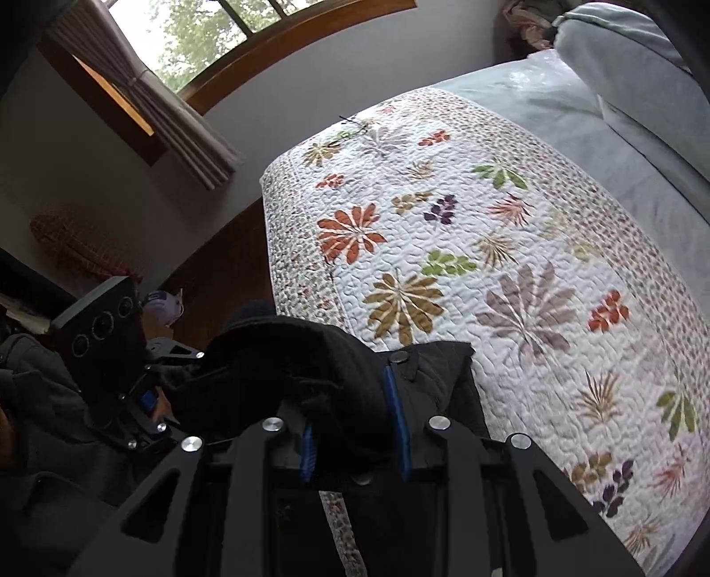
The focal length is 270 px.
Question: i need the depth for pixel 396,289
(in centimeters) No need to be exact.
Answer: 48 cm, roughly.

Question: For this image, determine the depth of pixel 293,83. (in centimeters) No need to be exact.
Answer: About 100 cm from the camera.

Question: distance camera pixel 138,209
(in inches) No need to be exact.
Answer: About 46 in.

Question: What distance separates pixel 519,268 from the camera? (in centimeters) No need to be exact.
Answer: Looks like 41 cm.

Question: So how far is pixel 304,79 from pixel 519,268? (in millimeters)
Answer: Roughly 1316 mm in a straight line.

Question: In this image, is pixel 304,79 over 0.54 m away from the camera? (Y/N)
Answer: Y

